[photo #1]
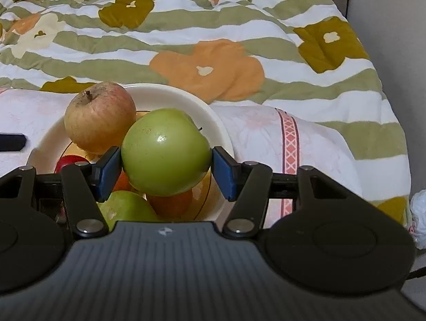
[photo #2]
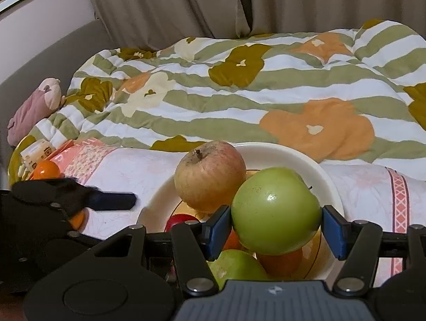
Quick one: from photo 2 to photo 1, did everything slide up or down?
up

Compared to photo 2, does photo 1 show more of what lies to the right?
yes

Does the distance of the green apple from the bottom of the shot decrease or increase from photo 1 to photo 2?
decrease

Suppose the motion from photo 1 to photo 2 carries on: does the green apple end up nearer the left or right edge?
right

